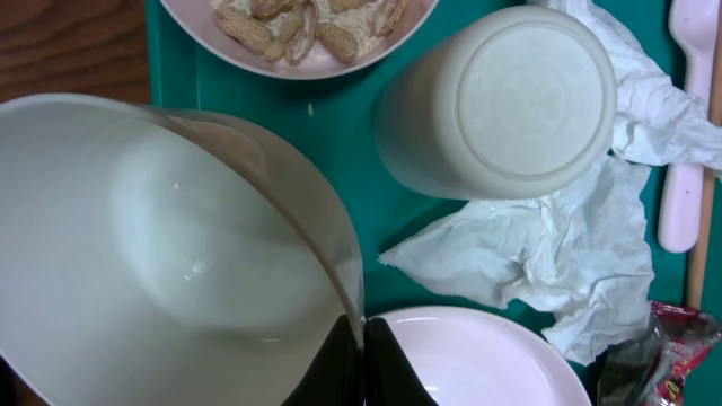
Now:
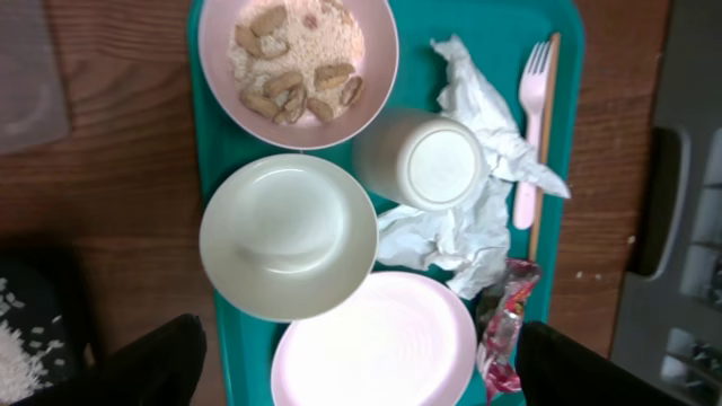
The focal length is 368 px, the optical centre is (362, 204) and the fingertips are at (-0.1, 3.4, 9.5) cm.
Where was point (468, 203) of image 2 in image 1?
[576, 197]
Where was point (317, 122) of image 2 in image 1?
[332, 63]
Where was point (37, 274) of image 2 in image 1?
out of view
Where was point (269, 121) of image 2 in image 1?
[257, 56]
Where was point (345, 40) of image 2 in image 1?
out of view
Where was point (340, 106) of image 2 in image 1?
[369, 37]
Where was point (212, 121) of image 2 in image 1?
[172, 51]
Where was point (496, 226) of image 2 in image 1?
[629, 238]
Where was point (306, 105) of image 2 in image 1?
[316, 34]
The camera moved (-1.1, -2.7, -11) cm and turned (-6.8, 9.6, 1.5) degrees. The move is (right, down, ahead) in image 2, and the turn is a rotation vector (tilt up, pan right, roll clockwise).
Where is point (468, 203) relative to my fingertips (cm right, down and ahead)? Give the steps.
Match in image 1: (576, 197)
Lens distortion: small
Without the rotation = (576, 197) rotated by (6.8, -9.6, -1.5) degrees = (501, 151)
Disparity in y = 151 - 203 = -52 px
Pixels from centre = 151 - 204 = -53 px
Depth = (focal length * move down - pixels from centre * move ahead) / disparity = (368 * (-2.7) - (-53) * (-11)) / (-52) = (-993.6 - 583) / (-52) = -1576.6 / (-52) = 30.3 cm
Right of the camera = (x - centre x) * depth / focal length = (468 - 362) * 30.3 / 368 = 8.7 cm
Down from the camera = (y - centre y) * depth / focal length = (203 - 204) * 30.3 / 368 = -0.1 cm
Offset = (right, down, depth) - fingertips = (8.7, -0.1, 30.3) - (-0.1, 3.4, 9.5) = (8.8, -3.5, 20.8) cm
Between the fingers? no
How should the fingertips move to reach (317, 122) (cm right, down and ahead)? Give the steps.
Match in image 1: (332, 63)
Lens distortion: small
Without the rotation = (332, 63) rotated by (6.8, -9.6, -1.5) degrees = (260, 7)
Disparity in y = 7 - 122 = -115 px
Pixels from centre = 7 - 204 = -197 px
Depth = (focal length * move down - pixels from centre * move ahead) / disparity = (368 * (-2.7) - (-197) * (-11)) / (-115) = (-993.6 - 2167) / (-115) = -3160.6 / (-115) = 27.5 cm
Right of the camera = (x - centre x) * depth / focal length = (317 - 362) * 27.5 / 368 = -3.4 cm
Down from the camera = (y - centre y) * depth / focal length = (122 - 204) * 27.5 / 368 = -6.1 cm
Offset = (right, down, depth) - fingertips = (-3.4, -6.1, 27.5) - (-0.1, 3.4, 9.5) = (-3.3, -9.5, 18.0) cm
Between the fingers? no
